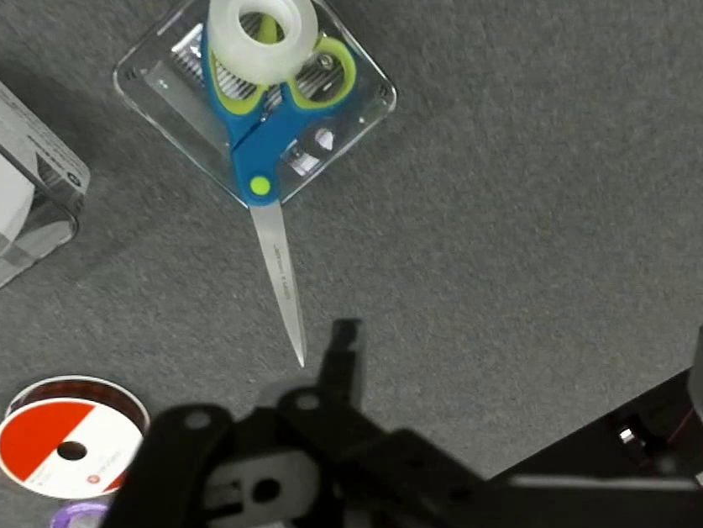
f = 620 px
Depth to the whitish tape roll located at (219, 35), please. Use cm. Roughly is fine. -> 31cm
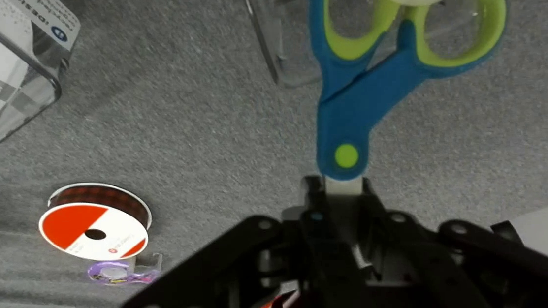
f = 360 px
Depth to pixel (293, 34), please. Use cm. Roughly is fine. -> 25cm
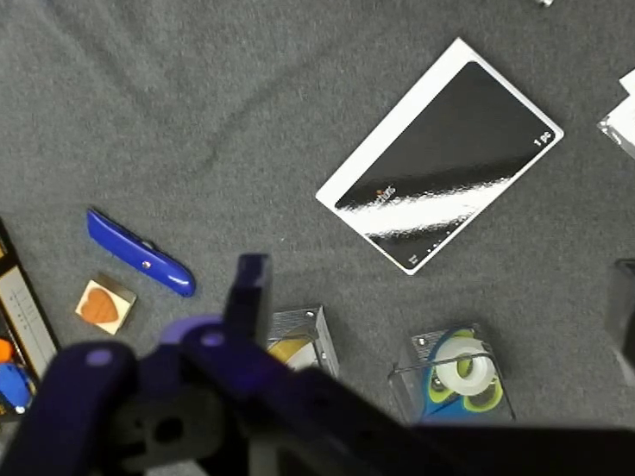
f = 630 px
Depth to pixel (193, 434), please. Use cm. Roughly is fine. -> 12cm
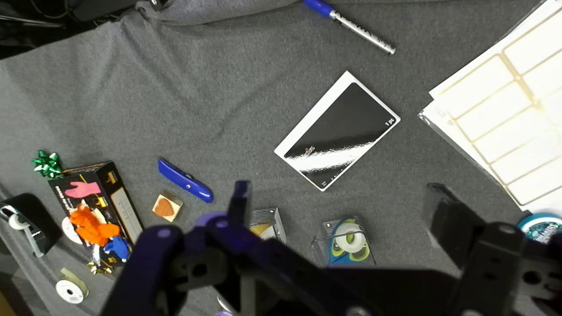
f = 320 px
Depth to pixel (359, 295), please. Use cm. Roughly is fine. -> 8cm
